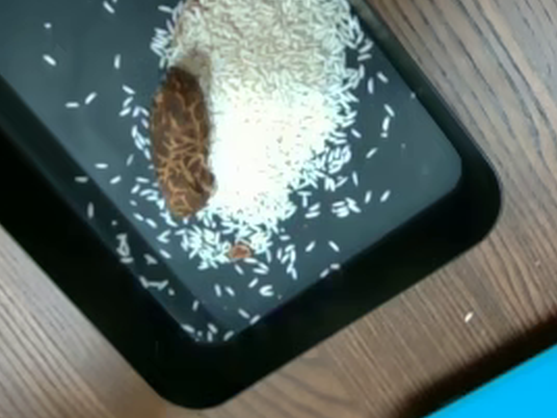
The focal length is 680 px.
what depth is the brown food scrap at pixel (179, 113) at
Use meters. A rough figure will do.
About 0.29 m.

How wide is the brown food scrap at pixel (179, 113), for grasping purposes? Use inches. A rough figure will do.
About 1 in.

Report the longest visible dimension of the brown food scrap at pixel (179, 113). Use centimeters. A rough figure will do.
About 7 cm.

